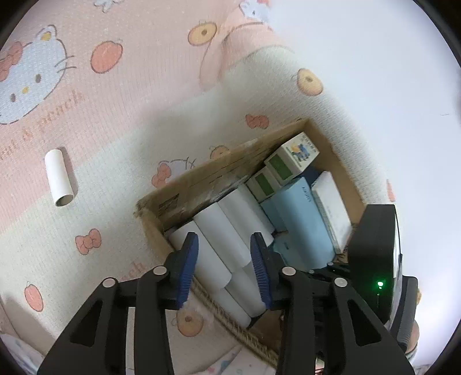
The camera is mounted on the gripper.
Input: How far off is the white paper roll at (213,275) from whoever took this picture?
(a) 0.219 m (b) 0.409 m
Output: (a) 0.219 m
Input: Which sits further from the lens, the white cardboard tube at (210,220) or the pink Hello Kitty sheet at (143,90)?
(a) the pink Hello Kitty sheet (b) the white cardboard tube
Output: (a) the pink Hello Kitty sheet
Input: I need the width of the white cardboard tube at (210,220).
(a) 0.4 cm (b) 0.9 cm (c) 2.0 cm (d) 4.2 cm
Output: (d) 4.2 cm
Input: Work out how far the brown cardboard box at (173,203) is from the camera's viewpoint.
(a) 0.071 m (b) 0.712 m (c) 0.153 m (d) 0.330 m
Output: (c) 0.153 m
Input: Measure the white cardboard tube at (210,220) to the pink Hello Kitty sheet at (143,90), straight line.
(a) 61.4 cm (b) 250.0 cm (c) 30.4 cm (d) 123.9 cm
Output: (c) 30.4 cm
